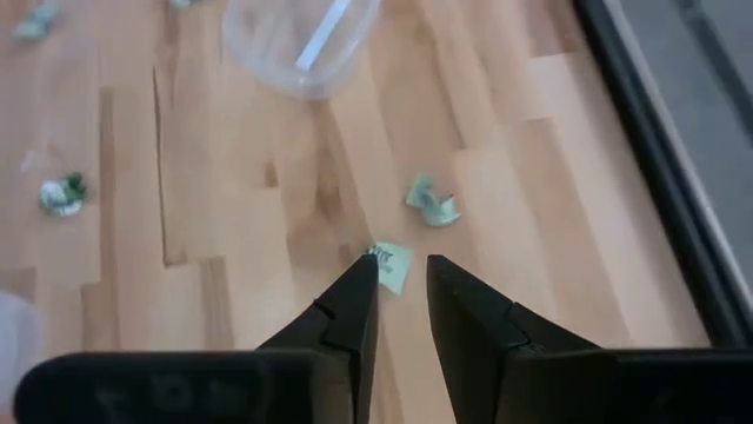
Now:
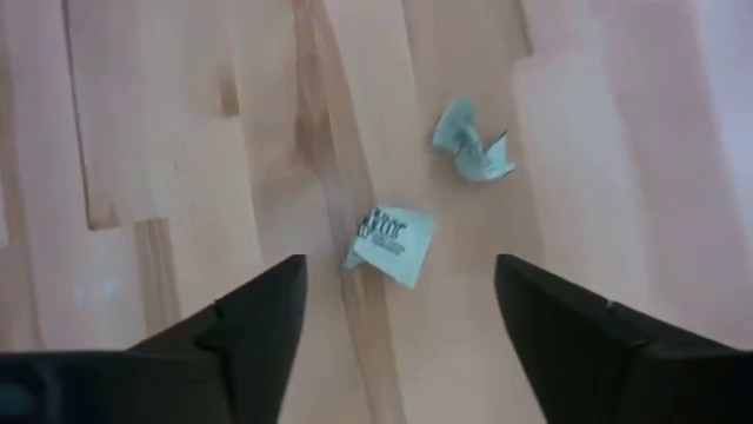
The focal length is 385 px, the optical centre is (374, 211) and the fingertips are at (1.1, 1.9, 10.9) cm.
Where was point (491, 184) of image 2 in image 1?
[445, 226]
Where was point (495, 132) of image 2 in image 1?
[445, 194]
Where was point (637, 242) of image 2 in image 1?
[540, 262]
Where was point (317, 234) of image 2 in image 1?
[332, 264]
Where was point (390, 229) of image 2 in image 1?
[382, 256]
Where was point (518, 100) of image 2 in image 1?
[458, 175]
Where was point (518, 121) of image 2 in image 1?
[460, 191]
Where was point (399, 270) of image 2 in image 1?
[390, 283]
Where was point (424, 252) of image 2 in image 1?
[405, 271]
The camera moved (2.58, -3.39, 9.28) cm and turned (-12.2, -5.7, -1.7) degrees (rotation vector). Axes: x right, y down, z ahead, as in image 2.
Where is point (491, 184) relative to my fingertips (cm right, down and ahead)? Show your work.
Match in image 1: (445, 226)
Lens distortion: small
Without the rotation = (445, 226) rotated by (12.2, 5.7, 1.7) degrees = (488, 145)
Shift in y = 145 - 184 = -39 px
Pixels from centre = 145 - 211 = -66 px
Depth = (focal length × move down - pixels from centre × move ahead) / shift = (385 × (-3.39) - (-66) × 9.28) / (-39) = (-1305.15 - (-612.48)) / (-39) = -692.67 / (-39) = 17.8 cm
Right of the camera = (x - centre x) × depth / focal length = (491 - 374) × 17.8 / 385 = 5.4 cm
Down from the camera = (y - centre y) × depth / focal length = (184 - 211) × 17.8 / 385 = -1.2 cm
From the fingertips = (right, down, depth) - fingertips = (5.4, -1.2, 17.8) - (1.1, 1.9, 10.9) = (4.3, -3.1, 6.9) cm
Would closing now pinch that exact spot? no
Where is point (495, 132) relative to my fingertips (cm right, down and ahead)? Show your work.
Match in image 1: (445, 194)
Lens distortion: small
Without the rotation = (445, 194) rotated by (12.2, 5.7, 1.7) degrees = (490, 111)
Shift in y = 111 - 132 = -21 px
Pixels from centre = 111 - 211 = -100 px
Depth = (focal length × move down - pixels from centre × move ahead) / shift = (385 × (-3.39) - (-100) × 9.28) / (-21) = (-1305.15 - (-928)) / (-21) = -377.15 / (-21) = 18.0 cm
Right of the camera = (x - centre x) × depth / focal length = (495 - 374) × 18.0 / 385 = 5.7 cm
Down from the camera = (y - centre y) × depth / focal length = (132 - 211) × 18.0 / 385 = -3.7 cm
From the fingertips = (right, down, depth) - fingertips = (5.7, -3.7, 18.0) - (1.1, 1.9, 10.9) = (4.6, -5.6, 7.1) cm
Would closing now pinch that exact spot? no
